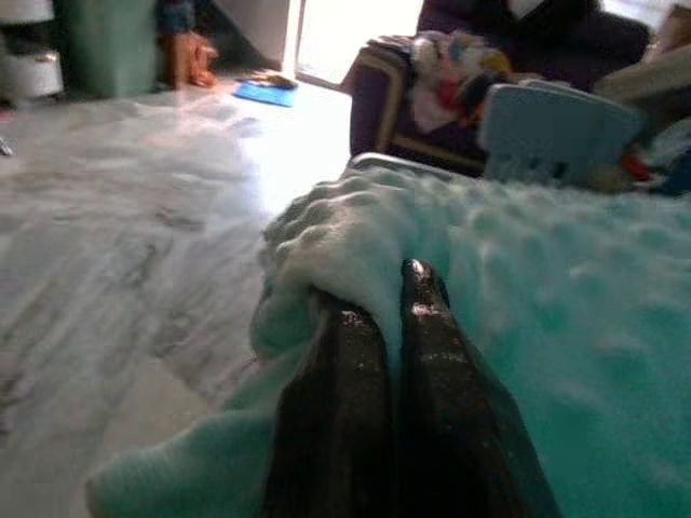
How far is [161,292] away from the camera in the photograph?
3.639 ft

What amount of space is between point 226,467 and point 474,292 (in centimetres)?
6.8

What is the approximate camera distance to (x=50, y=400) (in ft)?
2.795

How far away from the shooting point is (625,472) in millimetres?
80

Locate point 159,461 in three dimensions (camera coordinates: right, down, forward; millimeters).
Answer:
(-37, 40, 85)

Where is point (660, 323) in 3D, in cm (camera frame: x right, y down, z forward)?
(7.1, 1.5, 10.0)

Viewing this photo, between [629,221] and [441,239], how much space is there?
70 millimetres

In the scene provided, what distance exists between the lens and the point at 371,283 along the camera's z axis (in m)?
0.080

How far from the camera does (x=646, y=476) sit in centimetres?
7.9

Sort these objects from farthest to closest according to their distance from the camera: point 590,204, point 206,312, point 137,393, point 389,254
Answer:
point 206,312, point 137,393, point 590,204, point 389,254

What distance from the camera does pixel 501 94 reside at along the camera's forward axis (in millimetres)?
1089

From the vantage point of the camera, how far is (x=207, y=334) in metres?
1.035

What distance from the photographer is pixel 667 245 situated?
0.435 ft

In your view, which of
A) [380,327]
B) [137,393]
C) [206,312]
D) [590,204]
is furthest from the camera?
[206,312]

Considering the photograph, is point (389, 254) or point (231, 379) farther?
point (231, 379)

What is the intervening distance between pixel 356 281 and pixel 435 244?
0.044 meters

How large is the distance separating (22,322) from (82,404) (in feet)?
0.874

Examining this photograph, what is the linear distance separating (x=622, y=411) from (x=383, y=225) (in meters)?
0.063

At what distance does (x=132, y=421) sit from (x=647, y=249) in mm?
938

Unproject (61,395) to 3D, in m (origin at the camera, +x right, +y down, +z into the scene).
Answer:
(-0.572, 0.271, 0.861)

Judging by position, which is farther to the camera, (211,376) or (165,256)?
(165,256)

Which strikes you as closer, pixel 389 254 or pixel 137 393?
pixel 389 254

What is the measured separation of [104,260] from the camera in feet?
3.807
